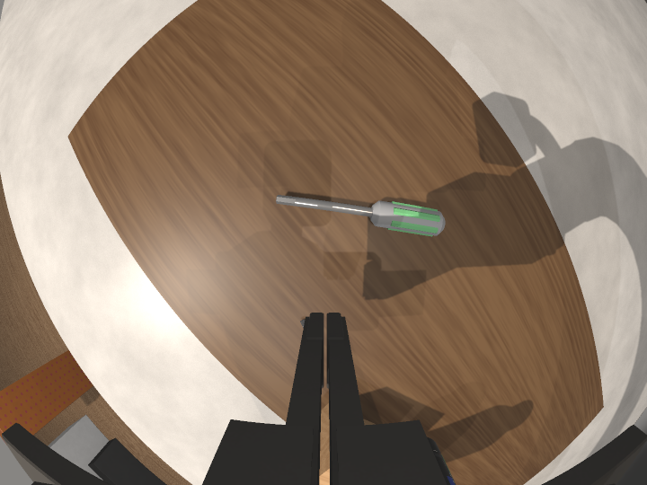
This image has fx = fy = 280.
How far left/right must the TCP travel to sit in line with the screwdriver seen at (381, 214)? I need it in millimetres. 28 millimeters to the right.
I need to line up with the spot at pixel (430, 400). How far sideways? I need it in millimetres. 74 millimeters to the right.
Which direction, left or right, aligns the end effector with the spot at pixel (432, 23)? Right.
